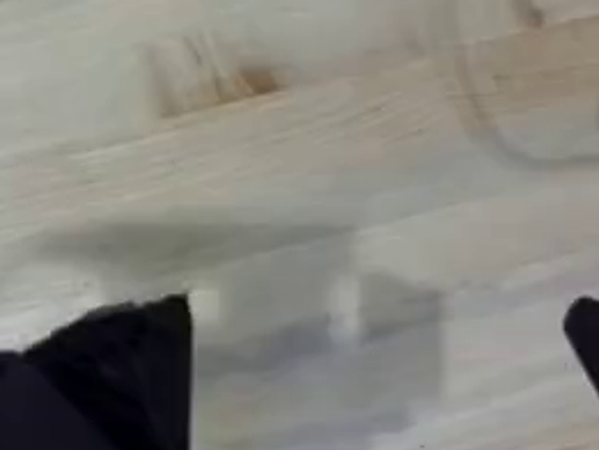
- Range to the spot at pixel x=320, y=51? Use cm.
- 51.1 centimetres
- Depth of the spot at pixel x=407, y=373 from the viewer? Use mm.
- 506 millimetres
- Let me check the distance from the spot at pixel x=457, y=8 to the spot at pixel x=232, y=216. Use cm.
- 18.5 centimetres
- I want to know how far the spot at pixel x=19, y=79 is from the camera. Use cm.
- 48.4 centimetres
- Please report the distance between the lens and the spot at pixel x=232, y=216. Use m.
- 0.497 metres
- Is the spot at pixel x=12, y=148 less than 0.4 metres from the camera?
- No
